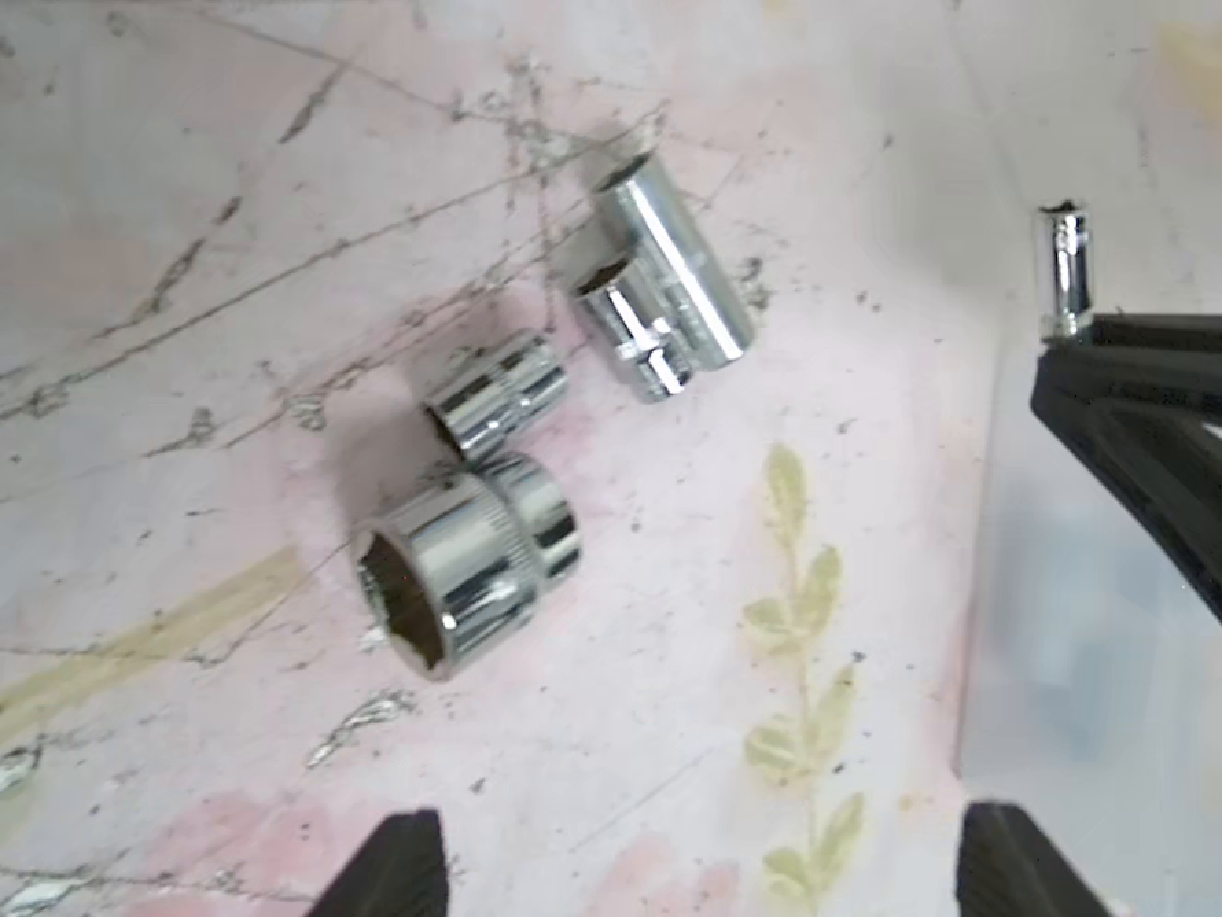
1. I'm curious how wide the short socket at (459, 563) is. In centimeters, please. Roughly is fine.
Approximately 3cm.
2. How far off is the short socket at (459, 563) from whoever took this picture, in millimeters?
Approximately 160mm.
